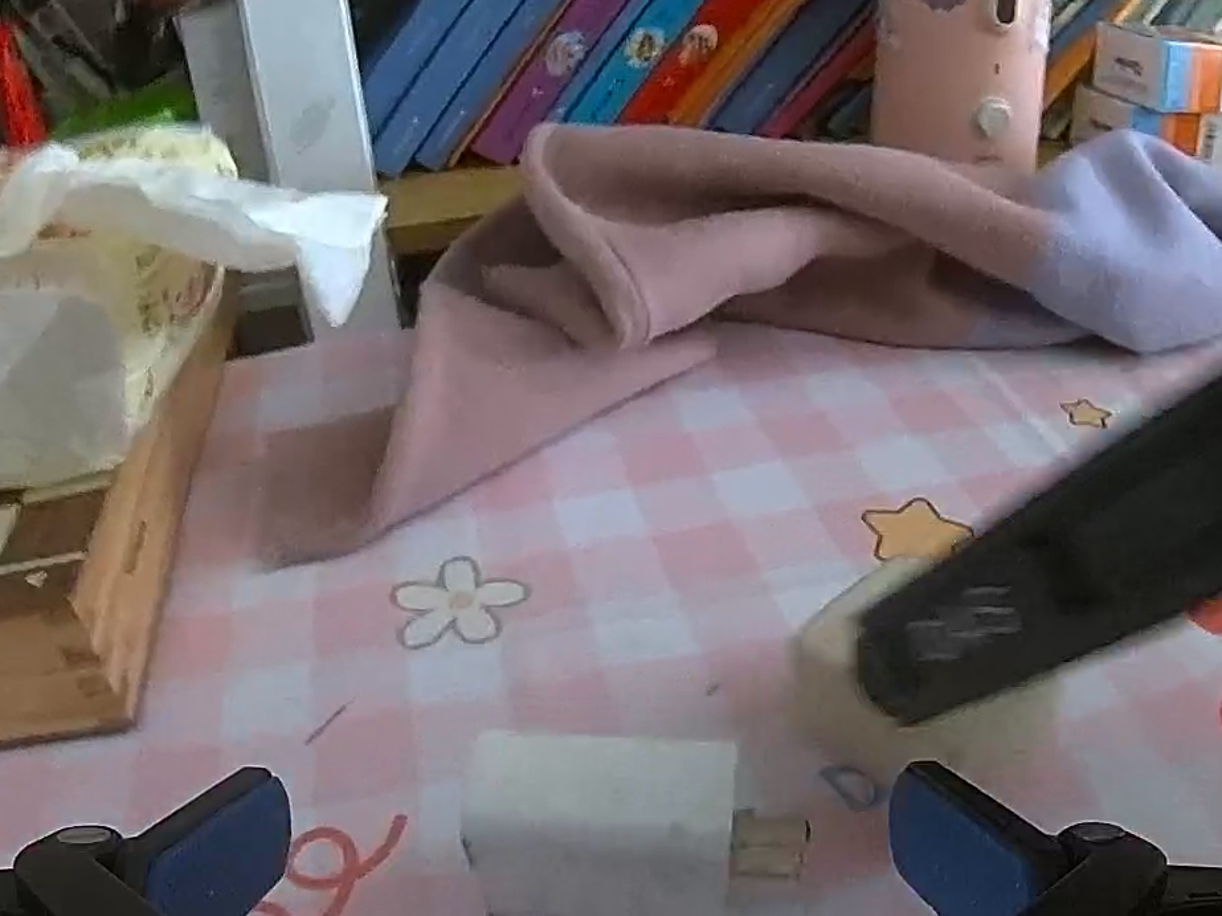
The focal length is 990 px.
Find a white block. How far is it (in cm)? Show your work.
Position in the image: (601, 834)
Edges: (461, 823), (730, 843)
Apparent size = sqrt((730 - 461)^2 + (843 - 823)^2) = 270 px
Real size ≈ 5.1 cm
Distance from the camera = focal length * real size / apparent size = 990 * 5.1 / 270 = 18.7 cm
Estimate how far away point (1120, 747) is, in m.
0.228
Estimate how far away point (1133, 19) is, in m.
0.451
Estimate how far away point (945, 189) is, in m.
0.345
